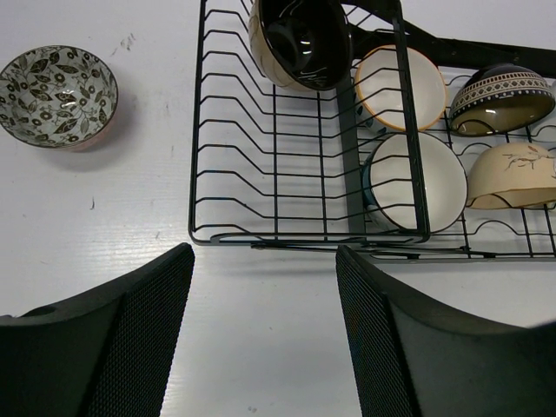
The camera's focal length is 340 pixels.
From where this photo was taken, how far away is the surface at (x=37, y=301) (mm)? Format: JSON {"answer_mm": 348}
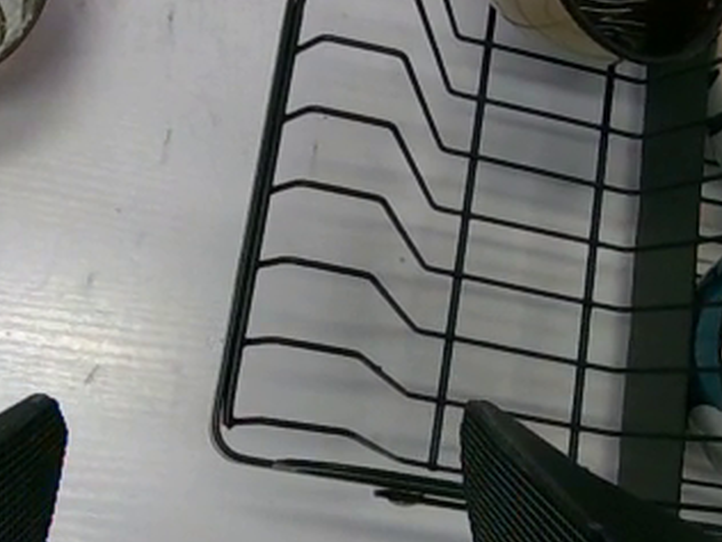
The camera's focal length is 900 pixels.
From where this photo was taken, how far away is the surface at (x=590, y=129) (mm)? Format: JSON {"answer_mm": 425}
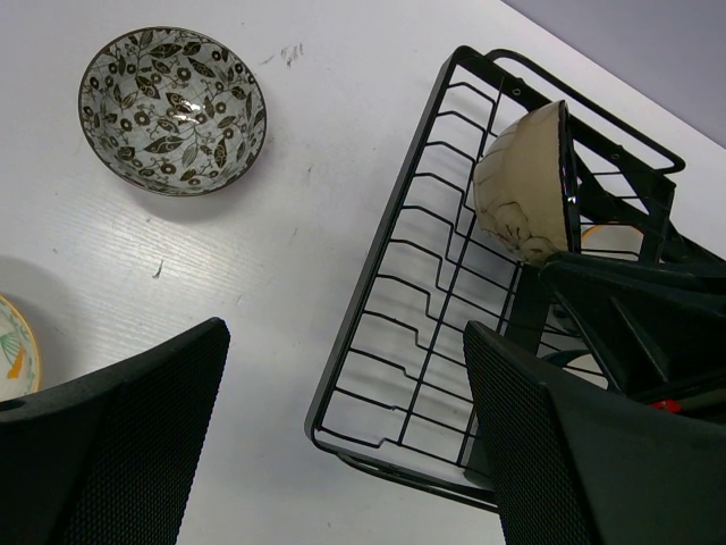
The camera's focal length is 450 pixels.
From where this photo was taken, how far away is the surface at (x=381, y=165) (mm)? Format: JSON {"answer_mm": 402}
